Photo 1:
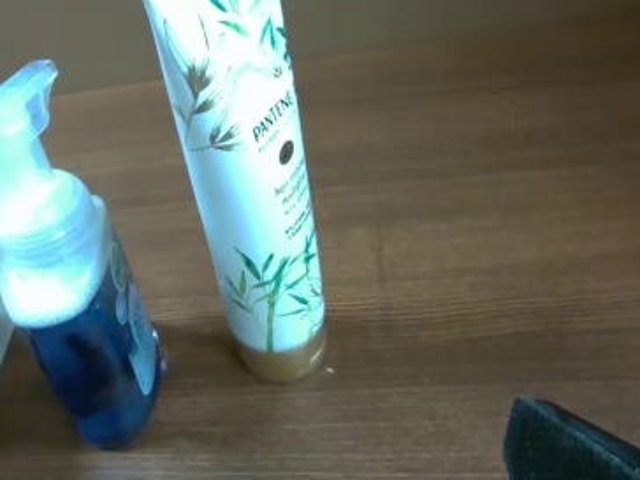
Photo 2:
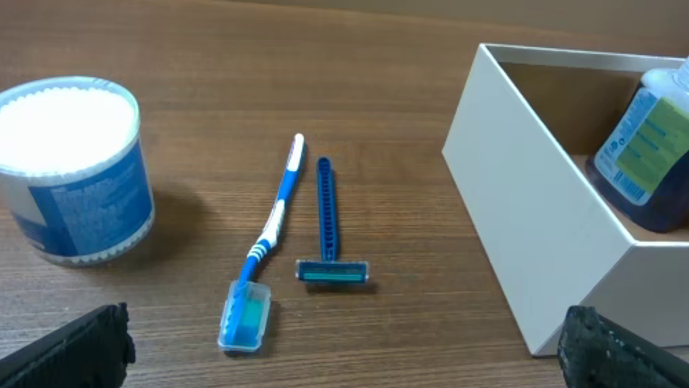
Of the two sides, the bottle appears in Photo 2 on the right.
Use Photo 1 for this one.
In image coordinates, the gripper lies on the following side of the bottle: right.
